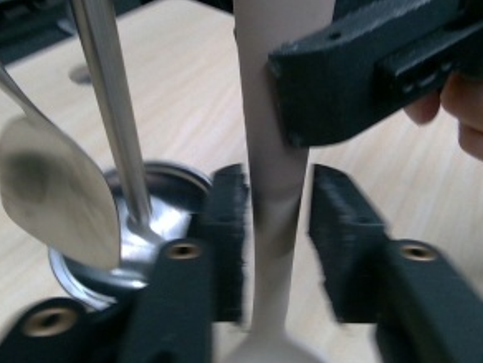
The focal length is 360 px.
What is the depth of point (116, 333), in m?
0.064
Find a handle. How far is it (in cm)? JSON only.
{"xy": [91, 2], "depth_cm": 15.7}
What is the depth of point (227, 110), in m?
0.418
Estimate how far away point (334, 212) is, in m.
0.082
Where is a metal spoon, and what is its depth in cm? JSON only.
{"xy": [55, 191], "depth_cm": 17.4}
